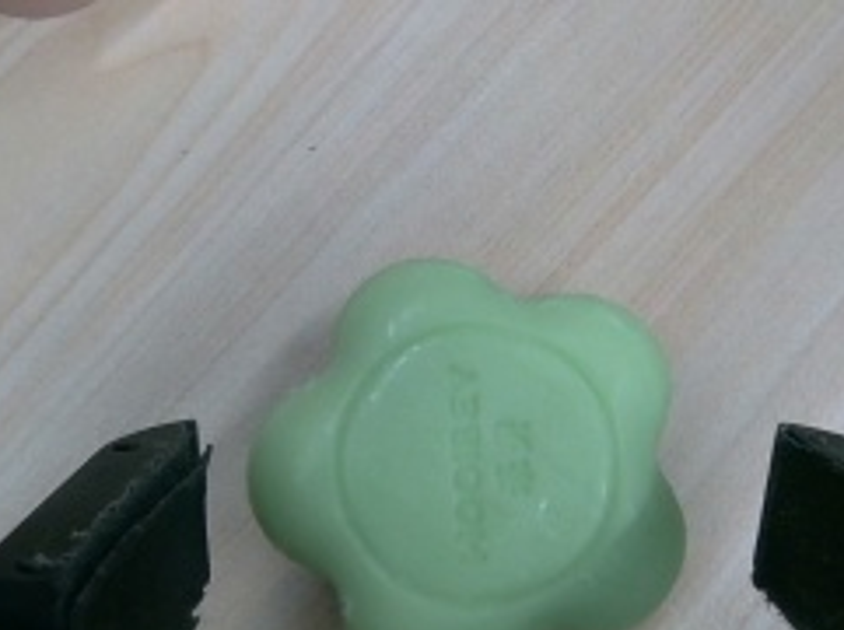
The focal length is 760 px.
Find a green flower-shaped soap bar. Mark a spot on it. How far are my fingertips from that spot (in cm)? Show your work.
Where the fingertips would meet: pixel (481, 470), depth ≈ 11.4 cm
Green flower-shaped soap bar: pixel (460, 488), depth ≈ 10.2 cm
Forward = object depth - fingertip depth = 10.2 - 11.4 = -1.2 cm
Right of the fingertips ≈ -0.4 cm
Down from the fingertips ≈ 0.2 cm
Total distance = √(forward² + right² + down²) = √((-1.2)² + (-0.4)² + 0.2²) = 1.3 cm
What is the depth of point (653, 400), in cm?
10.8
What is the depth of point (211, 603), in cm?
13.6
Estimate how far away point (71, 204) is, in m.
0.148
